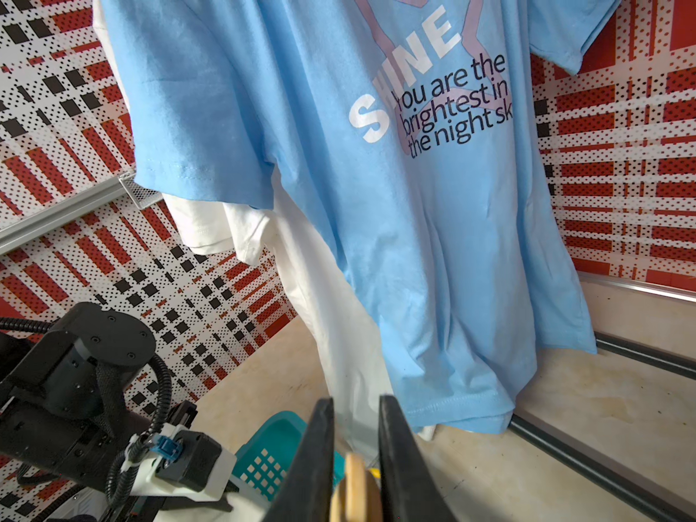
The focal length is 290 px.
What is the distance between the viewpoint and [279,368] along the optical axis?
2.070 ft

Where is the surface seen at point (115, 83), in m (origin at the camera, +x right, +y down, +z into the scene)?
(-0.410, -0.292, 0.519)

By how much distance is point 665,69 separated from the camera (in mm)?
331

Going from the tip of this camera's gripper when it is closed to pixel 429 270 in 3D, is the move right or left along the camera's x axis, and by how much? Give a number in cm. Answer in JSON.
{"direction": "right", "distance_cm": 7.8}

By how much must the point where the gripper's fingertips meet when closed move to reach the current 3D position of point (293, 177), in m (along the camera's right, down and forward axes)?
(-0.051, -0.119, 0.166)

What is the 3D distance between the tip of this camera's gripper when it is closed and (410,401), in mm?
306

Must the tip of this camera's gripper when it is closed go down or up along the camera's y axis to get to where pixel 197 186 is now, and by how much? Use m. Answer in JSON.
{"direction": "up", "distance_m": 0.101}

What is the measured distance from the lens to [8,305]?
0.497 m

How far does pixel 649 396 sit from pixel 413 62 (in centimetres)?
43.8

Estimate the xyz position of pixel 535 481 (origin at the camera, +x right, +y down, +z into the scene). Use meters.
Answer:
(0.207, 0.226, 0.321)

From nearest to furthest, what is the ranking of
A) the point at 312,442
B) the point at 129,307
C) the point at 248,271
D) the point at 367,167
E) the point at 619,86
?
the point at 312,442 < the point at 367,167 < the point at 619,86 < the point at 129,307 < the point at 248,271

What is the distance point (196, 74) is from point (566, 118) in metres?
0.497

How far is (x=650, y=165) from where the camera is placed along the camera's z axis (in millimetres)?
393

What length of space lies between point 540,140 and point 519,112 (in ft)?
0.761

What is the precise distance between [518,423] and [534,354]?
0.289ft

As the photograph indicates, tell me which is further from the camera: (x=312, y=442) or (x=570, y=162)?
(x=570, y=162)

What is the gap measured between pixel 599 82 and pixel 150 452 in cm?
62.9

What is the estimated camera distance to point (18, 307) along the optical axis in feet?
1.654

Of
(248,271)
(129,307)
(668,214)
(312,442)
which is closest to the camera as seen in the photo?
(312,442)

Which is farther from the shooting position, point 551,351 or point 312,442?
point 551,351

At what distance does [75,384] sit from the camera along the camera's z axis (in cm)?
22.9

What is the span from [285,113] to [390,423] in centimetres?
23.6

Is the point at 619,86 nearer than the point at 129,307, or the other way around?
the point at 619,86

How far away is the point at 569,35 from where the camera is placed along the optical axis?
1.002 feet

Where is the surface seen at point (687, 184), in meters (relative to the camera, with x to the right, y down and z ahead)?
(0.452, -0.095, 0.375)

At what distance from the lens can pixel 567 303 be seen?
379 mm

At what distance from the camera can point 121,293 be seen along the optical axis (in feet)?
1.913
